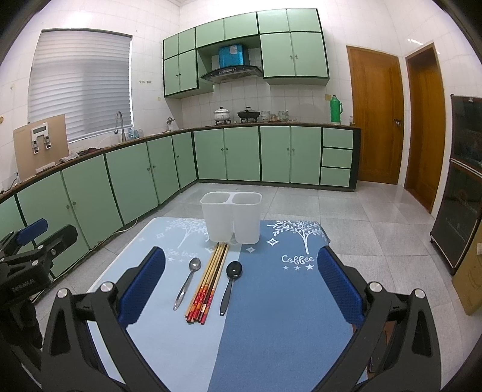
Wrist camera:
Measured along the camera's axes, the move that sends the metal spoon at (195, 264) to where the white plastic two-compartment utensil holder at (228, 213) is comes to 0.077 metres to the right, 0.119 metres up and 0.046 metres forward.
Seen from the camera, the offset of the white plastic two-compartment utensil holder at (228, 213) from the black spoon at (235, 268) is 0.018 metres to the left, 0.118 metres up and 0.068 metres forward.
